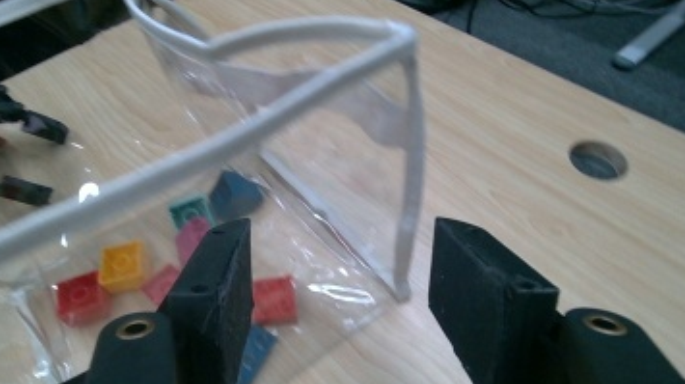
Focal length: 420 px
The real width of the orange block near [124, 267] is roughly 35 millimeters.
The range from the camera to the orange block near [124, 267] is 323 millimeters.
